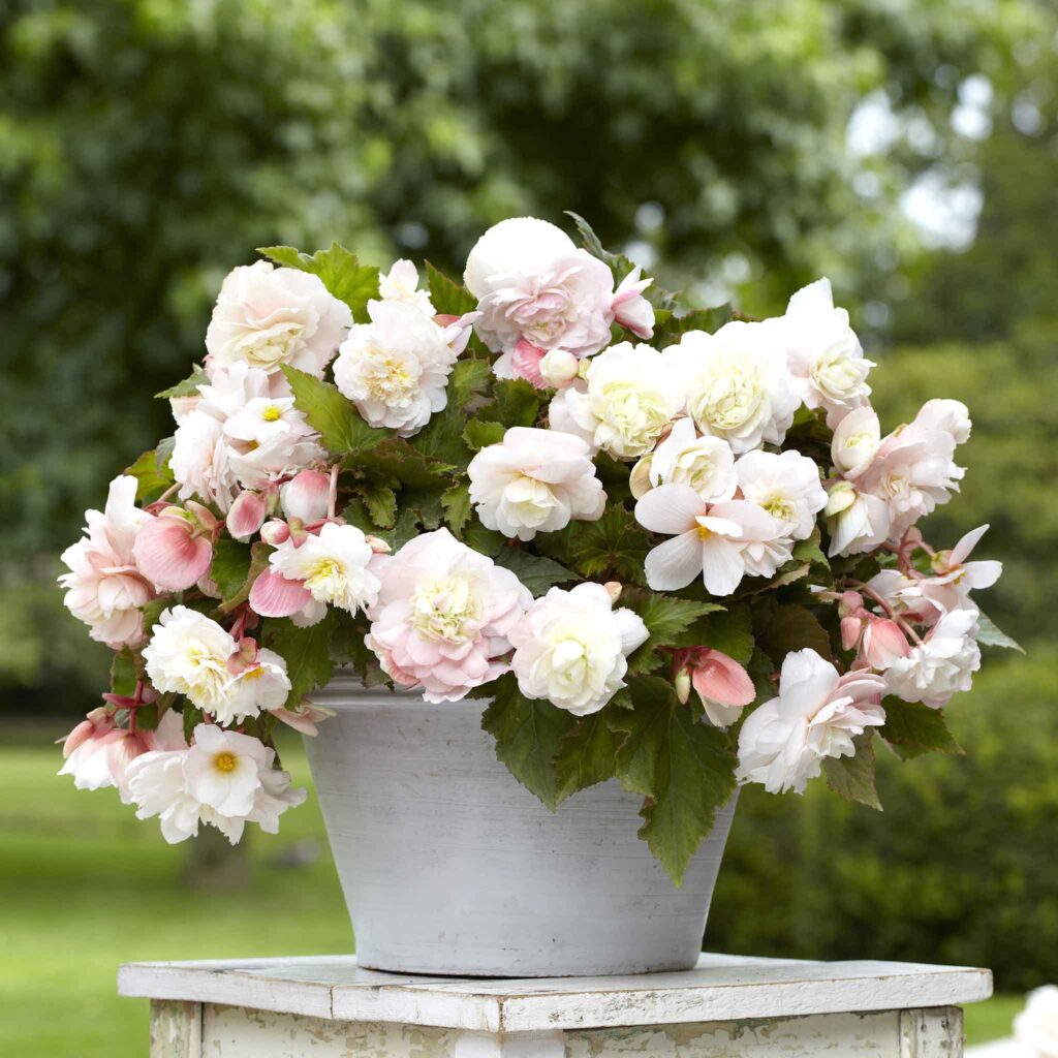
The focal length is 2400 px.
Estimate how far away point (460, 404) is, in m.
1.26
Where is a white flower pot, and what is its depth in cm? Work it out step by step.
Location: (490, 852)
Endpoints: (312, 767), (696, 952)
Size in the image = √((696 − 312)² + (952 − 767)²) = 426 px
True size ≈ 22.5 cm
Depth = focal length × true size ÷ size in the image = 2400 × 22.5 ÷ 426 = 126.8 cm
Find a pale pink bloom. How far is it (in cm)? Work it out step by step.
Location: (443, 616)
Endpoints: (439, 701), (447, 531)
Size in the image = √((447 − 439)² + (701 − 531)²) = 170 px
True size ≈ 8.3 cm
Depth = focal length × true size ÷ size in the image = 2400 × 8.3 ÷ 170 = 117.2 cm
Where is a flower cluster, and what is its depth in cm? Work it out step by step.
Location: (524, 535)
Endpoints: (67, 555), (981, 535)
Size in the image = √((981 − 67)² + (555 − 535)²) = 914 px
True size ≈ 46.8 cm
Depth = focal length × true size ÷ size in the image = 2400 × 46.8 ÷ 914 = 122.9 cm
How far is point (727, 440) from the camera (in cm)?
123.1
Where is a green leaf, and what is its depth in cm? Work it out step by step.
Location: (672, 772)
Endpoints: (653, 676), (680, 883)
Size in the image = √((680 − 653)² + (883 − 676)²) = 209 px
True size ≈ 10.5 cm
Depth = focal length × true size ÷ size in the image = 2400 × 10.5 ÷ 209 = 120.6 cm
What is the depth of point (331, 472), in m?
1.23
